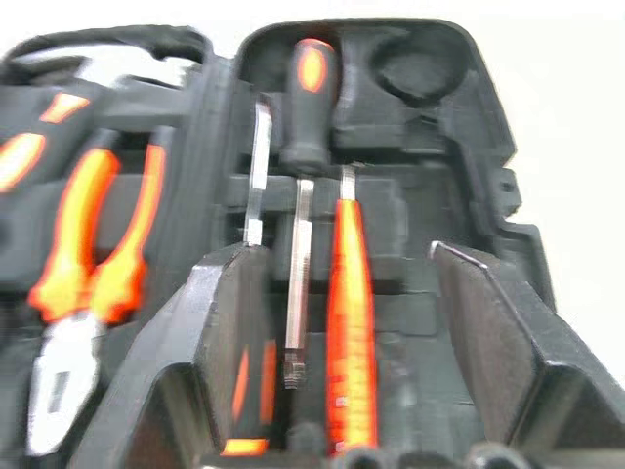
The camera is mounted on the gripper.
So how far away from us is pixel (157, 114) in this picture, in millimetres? approx. 199 millimetres
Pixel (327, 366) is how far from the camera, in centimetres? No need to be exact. approx. 15 centimetres
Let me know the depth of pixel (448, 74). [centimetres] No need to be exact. approx. 21 centimetres
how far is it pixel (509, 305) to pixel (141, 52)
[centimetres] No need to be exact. approx. 24 centimetres
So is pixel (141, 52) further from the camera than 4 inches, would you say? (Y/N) Y
